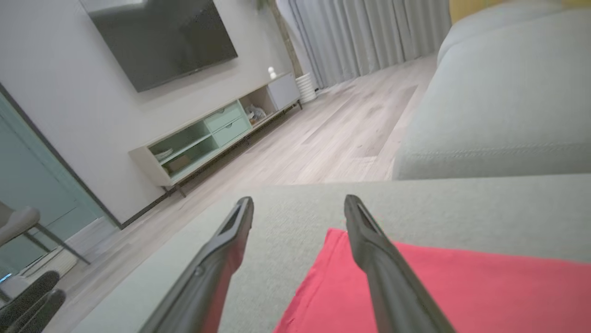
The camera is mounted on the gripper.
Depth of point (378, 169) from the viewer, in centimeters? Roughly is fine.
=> roughly 106 centimeters
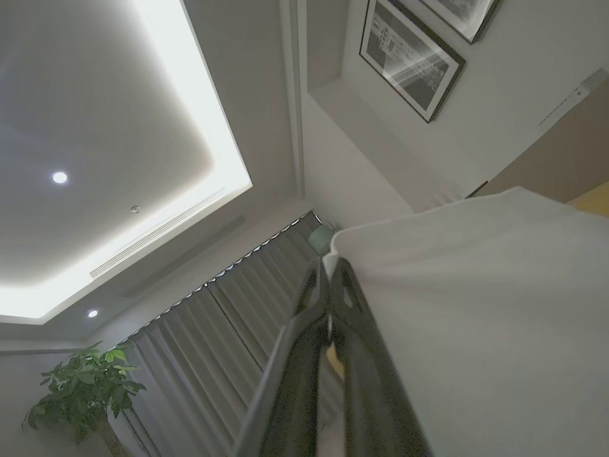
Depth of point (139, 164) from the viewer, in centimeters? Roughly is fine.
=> roughly 225 centimeters
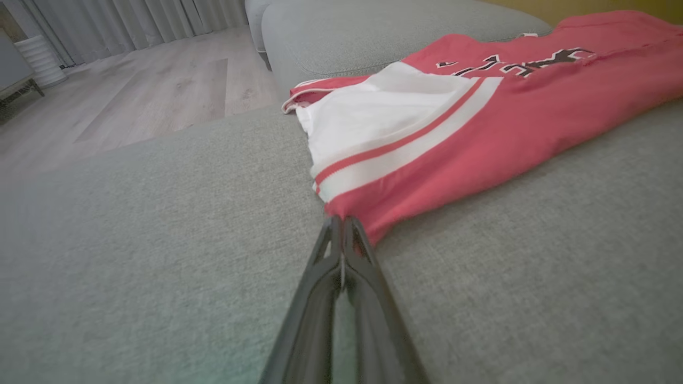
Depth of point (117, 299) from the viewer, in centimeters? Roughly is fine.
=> roughly 11 centimeters
